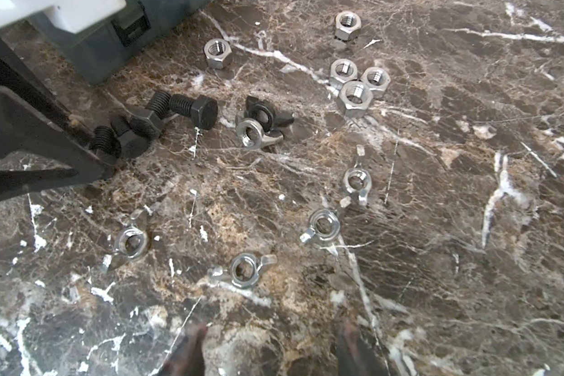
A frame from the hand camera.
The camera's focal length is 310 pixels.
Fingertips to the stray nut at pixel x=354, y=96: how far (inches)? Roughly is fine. roughly 8 inches
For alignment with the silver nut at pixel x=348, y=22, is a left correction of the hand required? no
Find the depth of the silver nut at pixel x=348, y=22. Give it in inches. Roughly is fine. roughly 11 inches
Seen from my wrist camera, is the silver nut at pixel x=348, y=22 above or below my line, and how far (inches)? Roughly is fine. up: 3 inches
